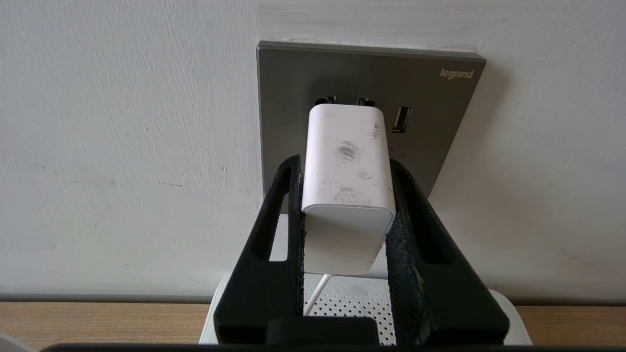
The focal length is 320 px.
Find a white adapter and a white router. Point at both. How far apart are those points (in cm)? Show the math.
White adapter: pixel (347, 166), depth ~ 10.7 cm
White router: pixel (352, 303), depth ~ 21.5 cm
Gap across the image ~ 8.9 cm
Depth gap = 21.5 - 10.7 = 10.8 cm
Straight-line distance = sqrt(gap across the image**2 + depth gap**2) = sqrt(8.9**2 + 10.8**2) = 14.0 cm
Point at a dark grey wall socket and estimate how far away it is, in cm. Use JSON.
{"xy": [293, 98], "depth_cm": 13.1}
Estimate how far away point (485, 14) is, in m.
0.117
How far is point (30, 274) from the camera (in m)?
0.227
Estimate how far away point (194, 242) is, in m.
0.205
